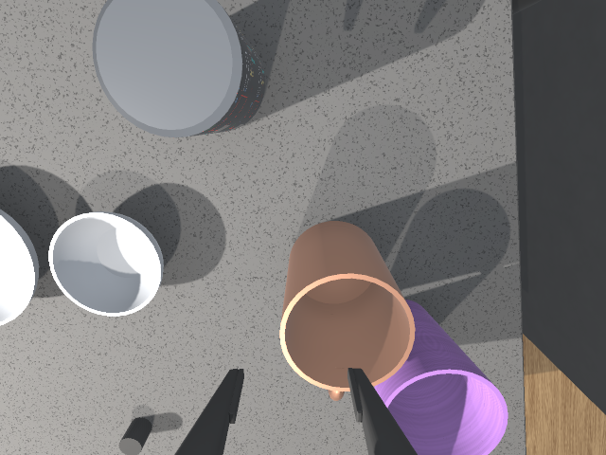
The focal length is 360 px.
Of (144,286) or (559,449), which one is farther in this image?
(559,449)

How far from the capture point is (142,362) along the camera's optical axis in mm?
353

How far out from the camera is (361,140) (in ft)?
0.953

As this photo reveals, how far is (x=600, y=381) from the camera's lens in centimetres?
75.7

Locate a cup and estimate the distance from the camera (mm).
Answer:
(445, 398), 283 mm

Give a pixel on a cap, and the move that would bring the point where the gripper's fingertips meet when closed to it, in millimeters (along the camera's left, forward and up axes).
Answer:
[135,436], offset (161, 210, -148)

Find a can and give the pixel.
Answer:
(176, 66)

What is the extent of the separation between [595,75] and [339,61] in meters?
0.609

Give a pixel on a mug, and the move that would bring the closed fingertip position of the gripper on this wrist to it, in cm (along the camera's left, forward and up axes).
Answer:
(343, 309), offset (-3.8, 17.5, -1.5)

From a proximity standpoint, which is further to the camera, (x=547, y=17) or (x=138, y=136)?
(x=547, y=17)

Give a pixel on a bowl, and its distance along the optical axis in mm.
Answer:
(106, 263), 319 mm

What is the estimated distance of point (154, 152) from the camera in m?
0.295

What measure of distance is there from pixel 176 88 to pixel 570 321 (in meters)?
0.974

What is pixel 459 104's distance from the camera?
28.2 centimetres

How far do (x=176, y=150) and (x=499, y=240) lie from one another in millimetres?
286

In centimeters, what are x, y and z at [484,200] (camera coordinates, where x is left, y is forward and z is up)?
(-15.3, 30.3, 2.3)

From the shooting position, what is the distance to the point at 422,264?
32.1 cm

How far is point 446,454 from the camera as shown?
0.249m

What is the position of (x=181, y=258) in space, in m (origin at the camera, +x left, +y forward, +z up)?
(0.109, 0.321, -0.028)

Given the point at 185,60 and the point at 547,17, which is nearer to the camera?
the point at 185,60

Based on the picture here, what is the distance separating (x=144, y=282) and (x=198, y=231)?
0.066 metres

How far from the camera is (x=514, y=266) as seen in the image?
320 millimetres
